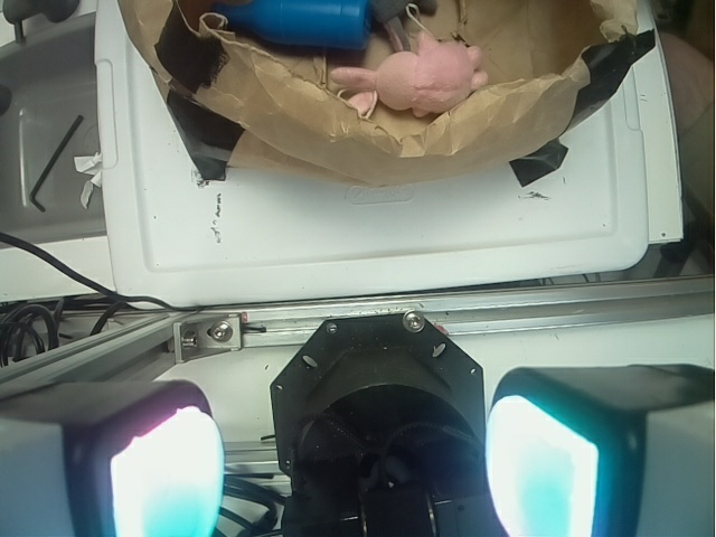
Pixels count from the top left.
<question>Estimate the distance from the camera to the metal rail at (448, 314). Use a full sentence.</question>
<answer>The camera's distance to the metal rail at (448, 314) comes out to 281mm.</answer>
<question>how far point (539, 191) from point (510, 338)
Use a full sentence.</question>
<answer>A straight line from point (539, 191) to point (510, 338) would be 114mm long.</answer>
